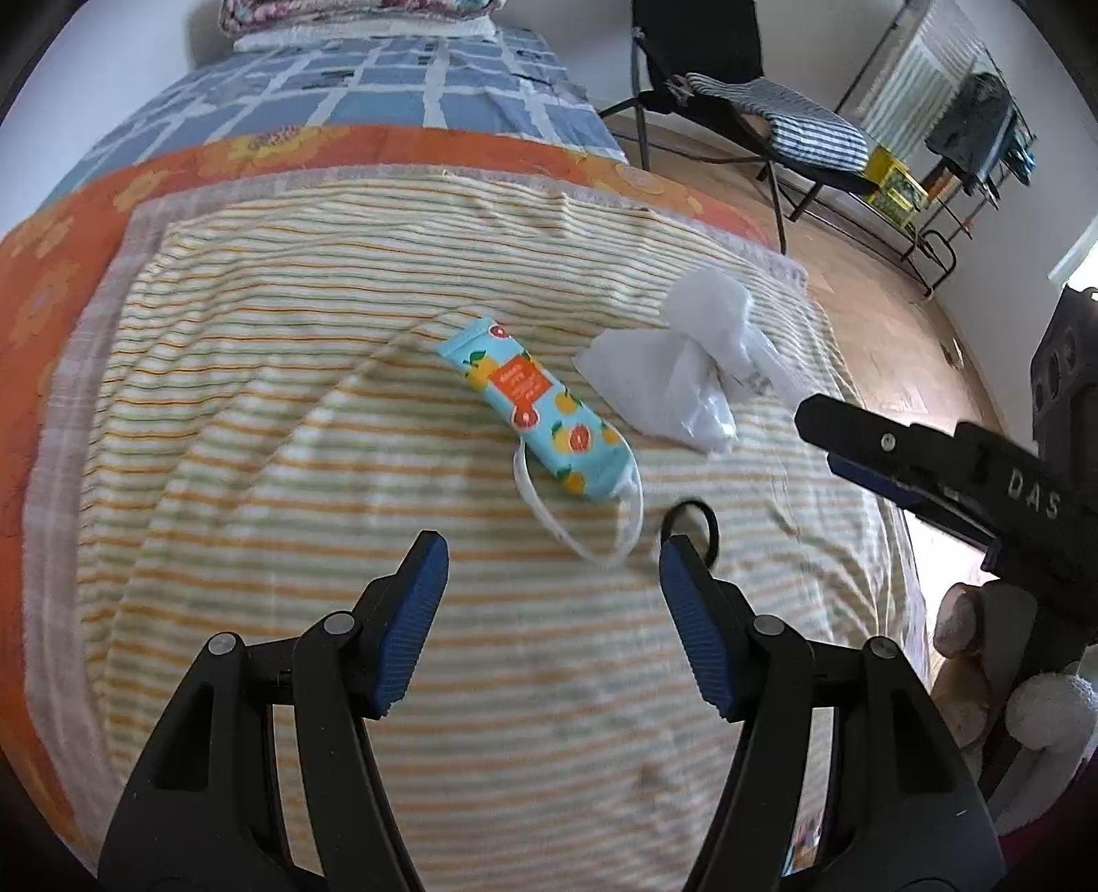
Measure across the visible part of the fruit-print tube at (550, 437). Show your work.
Real size: about 12.7 cm
Endpoints: (467, 326), (631, 546)
Size in the image = sqrt((631 - 467)^2 + (546 - 326)^2) = 274 px
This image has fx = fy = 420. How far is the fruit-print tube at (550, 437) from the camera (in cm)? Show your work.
Distance = focal length * real size / size in the image = 420 * 12.7 / 274 = 19.5 cm
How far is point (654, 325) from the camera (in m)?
0.261
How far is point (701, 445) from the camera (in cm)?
21.5
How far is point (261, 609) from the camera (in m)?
0.128
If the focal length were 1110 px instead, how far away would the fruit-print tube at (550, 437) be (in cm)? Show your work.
Distance = focal length * real size / size in the image = 1110 * 12.7 / 274 = 51.4 cm
